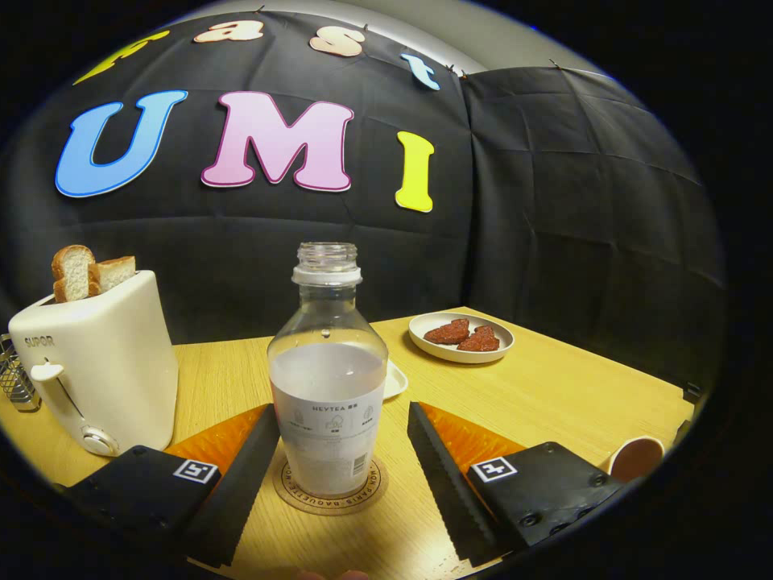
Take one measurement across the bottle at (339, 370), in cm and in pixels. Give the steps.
Physical size ≈ 5.5 cm
Edge pixels: (269, 370), (386, 370)
Apparent size = 386 - 269 = 117 px
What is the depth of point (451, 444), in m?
0.092
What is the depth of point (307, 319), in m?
0.117
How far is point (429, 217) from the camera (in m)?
0.768
